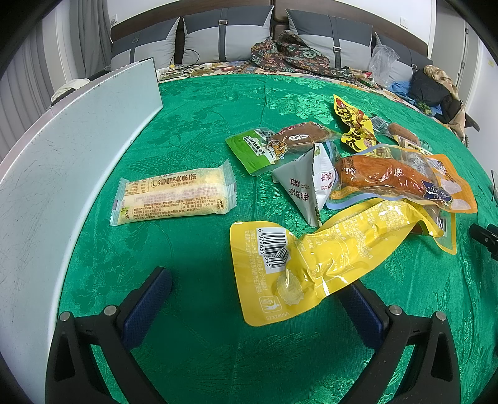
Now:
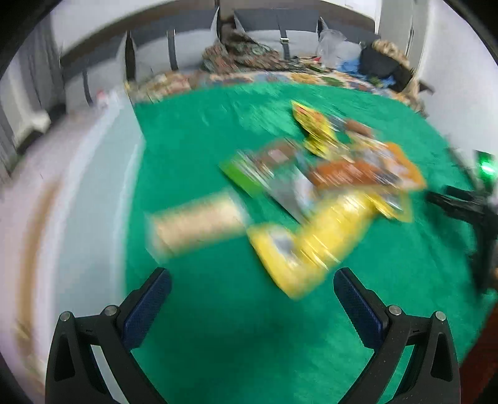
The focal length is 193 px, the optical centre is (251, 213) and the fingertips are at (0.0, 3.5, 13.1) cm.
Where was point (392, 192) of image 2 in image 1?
[439, 210]
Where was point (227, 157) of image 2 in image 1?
[241, 133]
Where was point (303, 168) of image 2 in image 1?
[330, 155]
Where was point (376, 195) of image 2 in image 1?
[420, 207]
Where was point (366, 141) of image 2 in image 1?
[413, 147]
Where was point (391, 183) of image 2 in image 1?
[440, 198]
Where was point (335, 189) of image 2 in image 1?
[368, 189]
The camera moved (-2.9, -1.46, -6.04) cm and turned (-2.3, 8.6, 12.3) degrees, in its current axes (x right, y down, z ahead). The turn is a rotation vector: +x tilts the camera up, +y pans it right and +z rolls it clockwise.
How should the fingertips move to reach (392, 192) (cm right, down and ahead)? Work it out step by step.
Same point in image 1: (439, 210)
Lens distortion: too large to triangulate
Depth ≈ 19.3 cm
Right of the camera ≈ 17.7 cm
Down from the camera ≈ -2.6 cm
Offset = (right, down, depth) - fingertips = (17.7, -2.6, 19.3) - (0.0, 3.5, 13.1) = (17.7, -6.1, 6.2) cm
Between the fingers? no
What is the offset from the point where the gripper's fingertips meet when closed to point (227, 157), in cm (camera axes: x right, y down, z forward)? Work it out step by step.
Same point in image 1: (241, 133)
Lens distortion: small
With the camera's turn undone = (241, 133) rotated by (2.3, -8.6, -12.3) degrees = (193, 129)
Shift in x = 193 - 227 = -34 px
Pixels from centre = 193 - 251 = -58 px
Depth = (focal length · move right - pixels from centre · move ahead) / shift = (193 · (-2.9) - (-58) · (-6.04)) / (-34) = (-559.7 - 350.32) / (-34) = -910.02 / (-34) = 26.8 cm
Right of the camera ≈ -3.4 cm
Down from the camera ≈ -8.0 cm
Offset = (right, down, depth) - fingertips = (-3.4, -8.0, 26.8) - (0.0, 3.5, 13.1) = (-3.4, -11.5, 13.7) cm
Between the fingers? no
